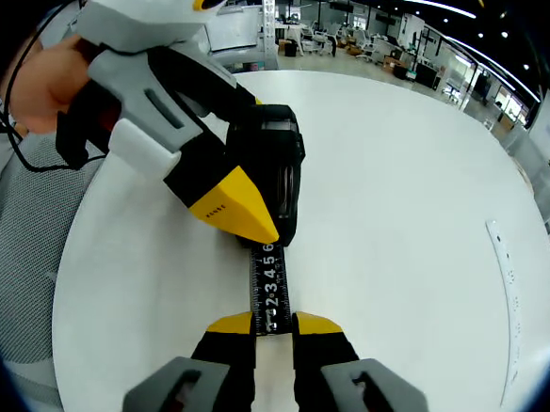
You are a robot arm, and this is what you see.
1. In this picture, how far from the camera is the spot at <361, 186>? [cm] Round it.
19 cm
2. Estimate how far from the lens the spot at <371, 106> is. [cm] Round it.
30 cm
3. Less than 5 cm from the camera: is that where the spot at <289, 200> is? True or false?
false
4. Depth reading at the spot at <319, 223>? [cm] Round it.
16 cm
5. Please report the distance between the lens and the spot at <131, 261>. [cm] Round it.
14 cm
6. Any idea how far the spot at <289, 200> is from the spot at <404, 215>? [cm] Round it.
13 cm
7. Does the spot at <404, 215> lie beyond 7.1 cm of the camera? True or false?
true
